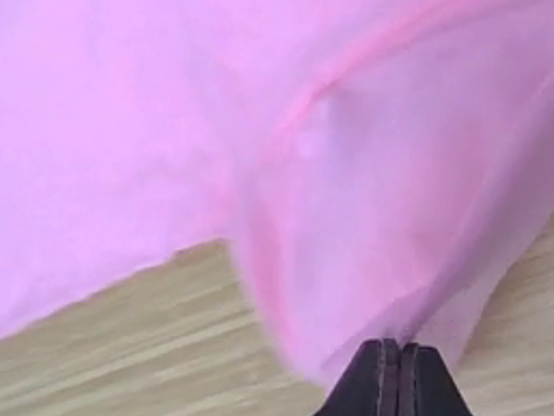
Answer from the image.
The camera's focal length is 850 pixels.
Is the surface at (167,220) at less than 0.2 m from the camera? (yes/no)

No

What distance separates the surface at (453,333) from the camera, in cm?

Close to 29 cm.

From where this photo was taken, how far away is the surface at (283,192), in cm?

I'd say 31 cm.

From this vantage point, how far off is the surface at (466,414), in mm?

I'd estimate 105 mm.

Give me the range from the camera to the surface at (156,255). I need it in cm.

Roughly 35 cm from the viewpoint.

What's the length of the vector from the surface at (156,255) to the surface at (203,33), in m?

My estimate is 0.09 m.

